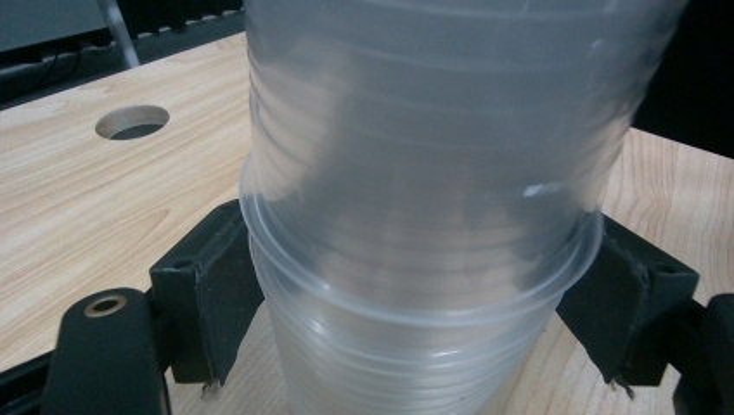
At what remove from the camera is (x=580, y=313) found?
9.0cm

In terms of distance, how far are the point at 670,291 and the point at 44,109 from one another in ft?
1.264

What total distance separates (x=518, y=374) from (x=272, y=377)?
0.101 meters

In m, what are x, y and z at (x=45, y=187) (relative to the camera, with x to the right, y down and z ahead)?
(-0.194, -0.012, 0.225)

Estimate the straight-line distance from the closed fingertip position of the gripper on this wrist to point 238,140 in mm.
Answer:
196

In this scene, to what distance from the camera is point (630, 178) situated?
0.260 m

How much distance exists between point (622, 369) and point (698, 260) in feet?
0.611

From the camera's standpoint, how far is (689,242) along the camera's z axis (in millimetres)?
217

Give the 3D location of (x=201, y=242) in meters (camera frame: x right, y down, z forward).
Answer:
(-0.034, 0.007, 0.076)

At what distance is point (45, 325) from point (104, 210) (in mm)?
73

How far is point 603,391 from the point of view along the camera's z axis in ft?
0.500

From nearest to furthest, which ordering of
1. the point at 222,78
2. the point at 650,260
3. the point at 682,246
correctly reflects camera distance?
the point at 650,260 → the point at 682,246 → the point at 222,78

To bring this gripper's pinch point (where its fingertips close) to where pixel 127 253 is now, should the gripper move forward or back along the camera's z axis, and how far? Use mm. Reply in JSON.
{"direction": "forward", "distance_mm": 79}

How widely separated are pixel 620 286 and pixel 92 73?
2.073m

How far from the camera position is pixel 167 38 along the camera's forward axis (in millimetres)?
1908

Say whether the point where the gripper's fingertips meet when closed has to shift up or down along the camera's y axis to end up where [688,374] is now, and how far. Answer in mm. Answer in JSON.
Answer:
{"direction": "down", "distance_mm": 23}

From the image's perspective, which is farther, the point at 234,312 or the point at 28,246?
the point at 28,246

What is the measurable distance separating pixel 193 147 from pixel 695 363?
274 mm

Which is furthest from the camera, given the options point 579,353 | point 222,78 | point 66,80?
point 66,80

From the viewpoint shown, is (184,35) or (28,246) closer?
(28,246)

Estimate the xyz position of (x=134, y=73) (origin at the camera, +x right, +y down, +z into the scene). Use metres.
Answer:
(-0.211, -0.122, 0.338)

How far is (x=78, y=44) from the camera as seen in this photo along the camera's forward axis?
1.549m

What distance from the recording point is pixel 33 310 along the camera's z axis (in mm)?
167

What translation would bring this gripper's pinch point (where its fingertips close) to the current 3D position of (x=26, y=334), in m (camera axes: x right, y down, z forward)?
(-0.154, 0.046, 0.045)

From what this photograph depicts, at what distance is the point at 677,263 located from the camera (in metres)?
0.073

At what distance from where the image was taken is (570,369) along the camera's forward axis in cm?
15.9
